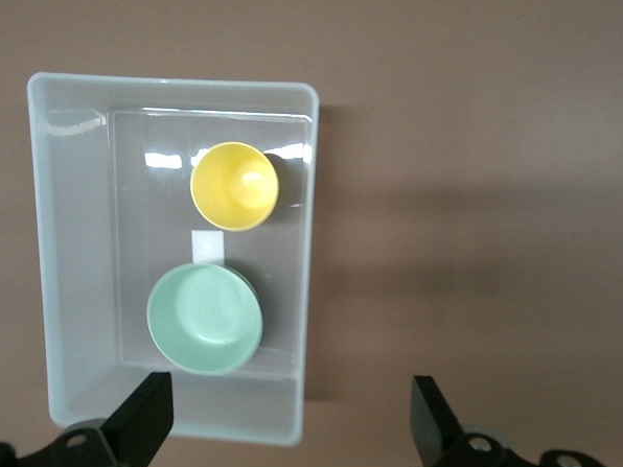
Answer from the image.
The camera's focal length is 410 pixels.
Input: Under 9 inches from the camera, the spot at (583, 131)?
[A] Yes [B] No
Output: [B] No
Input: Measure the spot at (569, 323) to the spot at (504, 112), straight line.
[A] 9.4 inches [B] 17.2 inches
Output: [A] 9.4 inches
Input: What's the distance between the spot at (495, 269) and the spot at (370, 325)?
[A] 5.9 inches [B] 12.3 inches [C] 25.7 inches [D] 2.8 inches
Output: [A] 5.9 inches
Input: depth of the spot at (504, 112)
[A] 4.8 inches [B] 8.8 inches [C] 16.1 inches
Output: [C] 16.1 inches
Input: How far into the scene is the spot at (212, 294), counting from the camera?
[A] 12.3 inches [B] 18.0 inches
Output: [B] 18.0 inches
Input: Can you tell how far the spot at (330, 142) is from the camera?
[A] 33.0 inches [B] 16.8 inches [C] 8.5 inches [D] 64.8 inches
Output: [B] 16.8 inches
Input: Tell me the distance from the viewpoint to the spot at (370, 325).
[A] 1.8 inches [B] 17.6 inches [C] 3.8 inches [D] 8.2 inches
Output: [B] 17.6 inches
